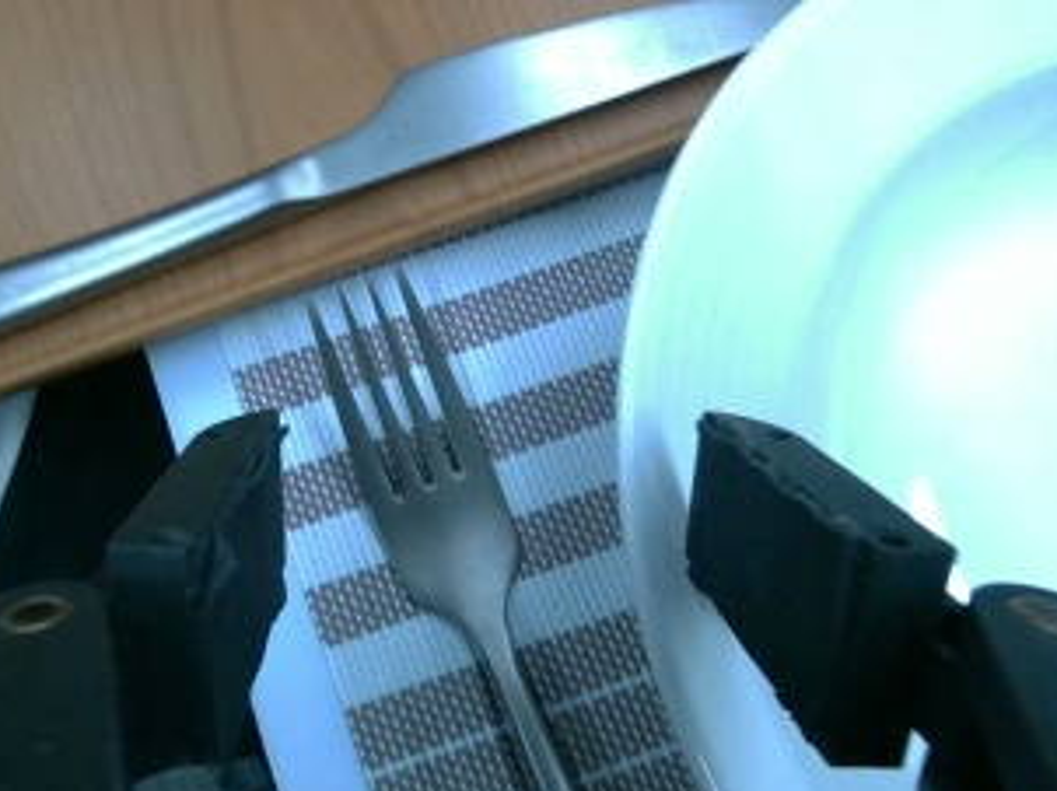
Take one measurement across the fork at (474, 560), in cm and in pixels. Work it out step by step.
Actual size ≈ 2.3 cm
Edges: (404, 590), (518, 543)
Apparent size = √((518 - 404)² + (590 - 543)²) = 123 px
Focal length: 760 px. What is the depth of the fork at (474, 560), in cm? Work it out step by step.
Depth = focal length · actual size / apparent size = 760 · 2.3 / 123 = 14.2 cm
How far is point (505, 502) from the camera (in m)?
0.143
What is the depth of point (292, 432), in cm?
14.9
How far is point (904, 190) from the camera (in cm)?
13.3
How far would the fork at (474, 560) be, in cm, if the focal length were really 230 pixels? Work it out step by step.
Depth = focal length · actual size / apparent size = 230 · 2.3 / 123 = 4.3 cm
